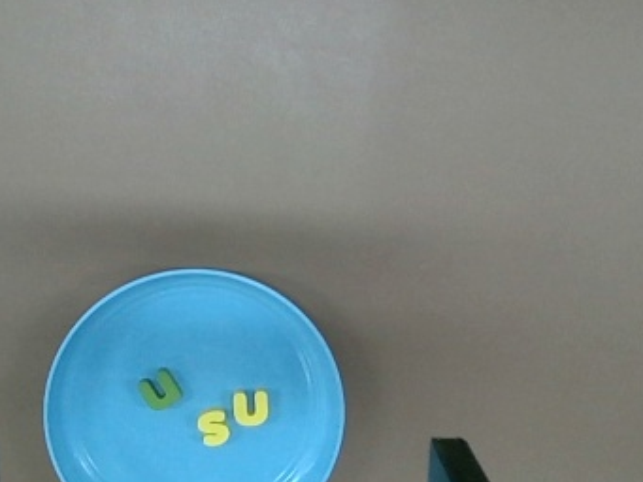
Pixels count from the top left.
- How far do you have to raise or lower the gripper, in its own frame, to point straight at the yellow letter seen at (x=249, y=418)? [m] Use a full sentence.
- The up/down offset of the yellow letter seen at (x=249, y=418) from the tool axis, in the gripper's frame, is 0.132 meters down.
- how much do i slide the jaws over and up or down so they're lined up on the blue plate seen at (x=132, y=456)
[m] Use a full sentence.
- To center the blue plate seen at (x=132, y=456) on the tool axis, the gripper moves 0.080 meters left and 0.159 meters down.
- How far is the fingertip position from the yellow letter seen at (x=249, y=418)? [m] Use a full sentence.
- The yellow letter seen at (x=249, y=418) sits 0.351 meters from the gripper's fingertips.
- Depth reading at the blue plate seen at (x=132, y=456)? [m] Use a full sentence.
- The camera depth at the blue plate seen at (x=132, y=456) is 0.503 meters.
